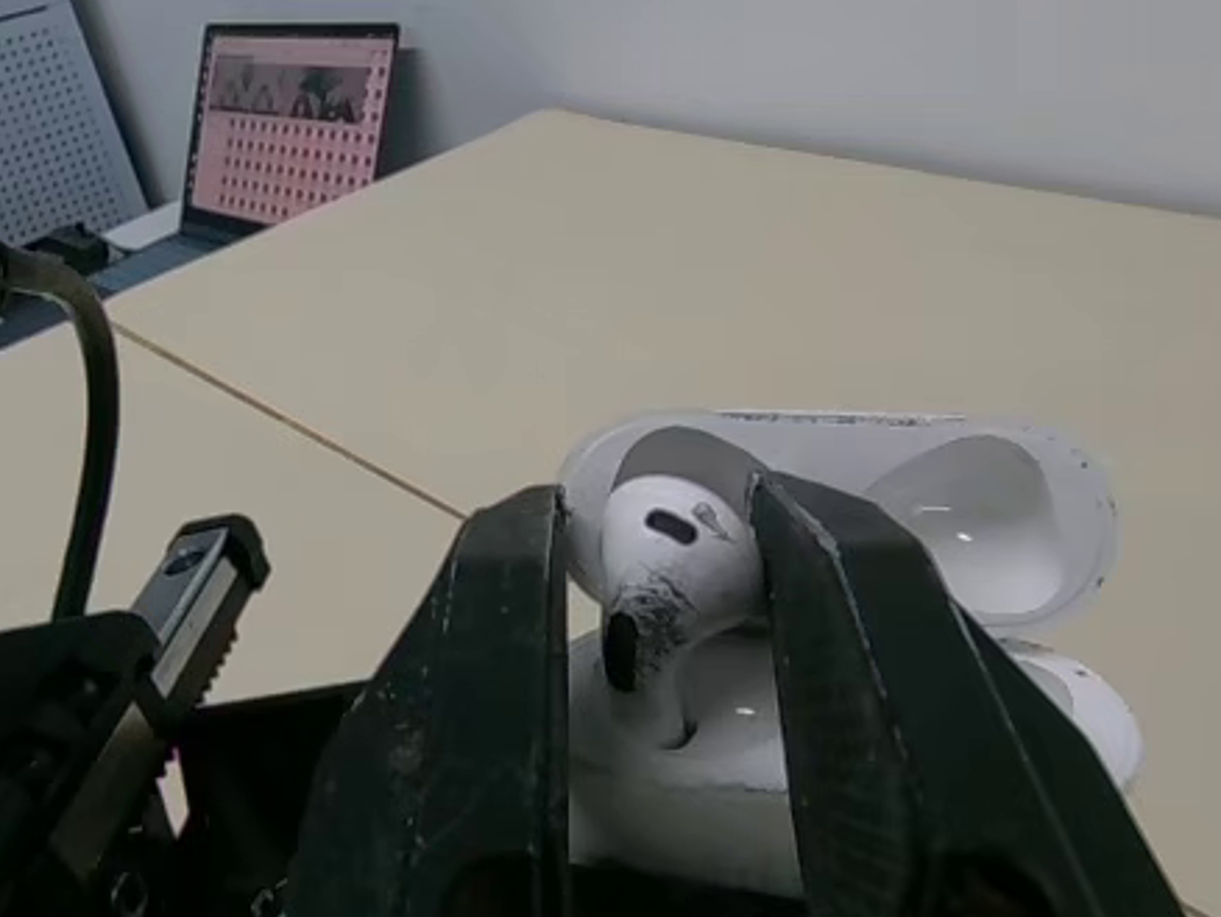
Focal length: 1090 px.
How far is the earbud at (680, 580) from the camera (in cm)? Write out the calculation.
Physical size ≈ 2.3 cm
Endpoints: (680, 480), (680, 745)
Apparent size = 745 − 480 = 265 px
Distance from the camera = focal length × physical size / apparent size = 1090 × 2.3 / 265 = 9.5 cm
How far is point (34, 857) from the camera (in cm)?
10.6
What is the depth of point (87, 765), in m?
0.116
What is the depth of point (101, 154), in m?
1.435
